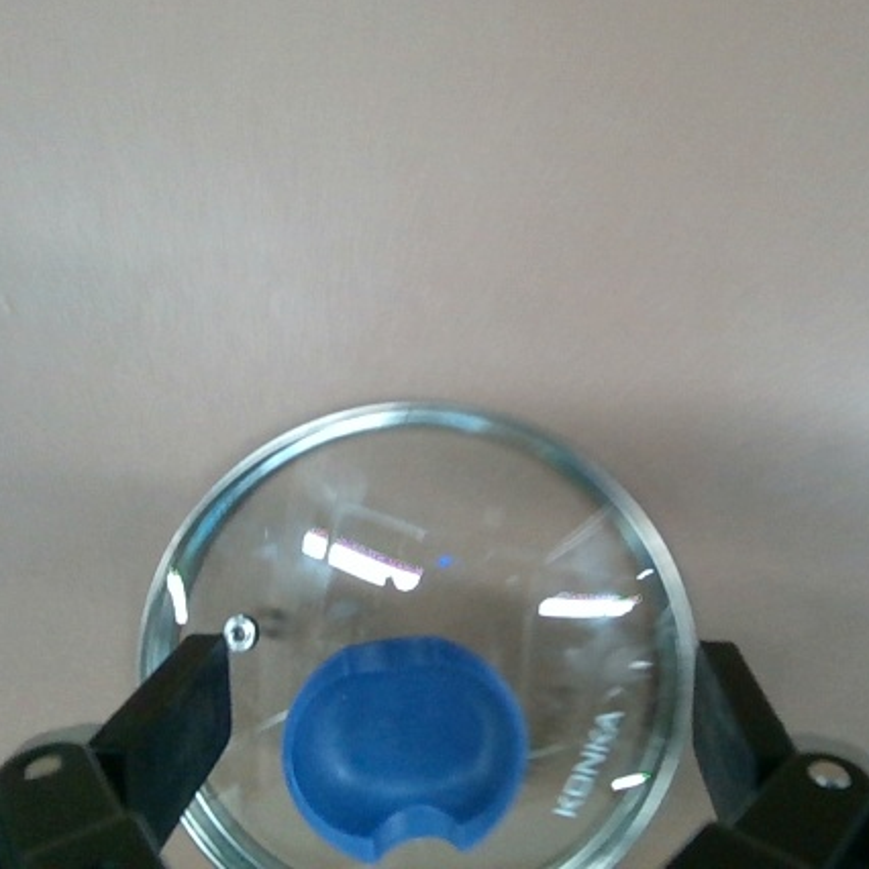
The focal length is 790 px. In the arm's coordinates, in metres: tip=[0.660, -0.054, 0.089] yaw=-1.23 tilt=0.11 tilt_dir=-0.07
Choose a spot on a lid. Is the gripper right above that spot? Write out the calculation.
Lid: pixel (449, 608)
Spot straight below the gripper: (468, 585)
Gap right in the image ≈ -0.006 m
Gap up in the image ≈ -0.007 m
Image right, in the arm's axes = (cos(yaw), sin(yaw)) = (cos(-1.23), sin(-1.23)) = (0.334, -0.942)
Image up, in the arm's axes = (-sin(yaw), cos(yaw)) = (0.942, 0.334)
Move = gap right · image right + gap up · image up = -0.006 · (0.334, -0.942) + (-0.007) · (0.942, 0.334) = (-0.009, 0.003) m
Target = tip + move = (0.660, -0.054) + (-0.009, 0.003) = (0.651, -0.051) m
Distance to move = √((-0.009)² + 0.003²) = 0.009 m
Lined up (within 0.02 m)? 0.009 < 0.02, so yes
